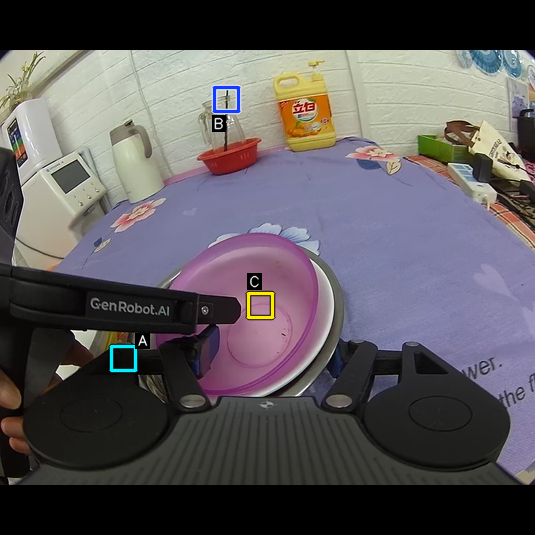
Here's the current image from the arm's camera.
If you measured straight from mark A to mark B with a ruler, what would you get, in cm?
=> 65.9
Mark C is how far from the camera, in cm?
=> 15.5
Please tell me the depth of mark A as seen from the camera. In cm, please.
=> 7.3
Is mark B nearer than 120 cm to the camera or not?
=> Yes
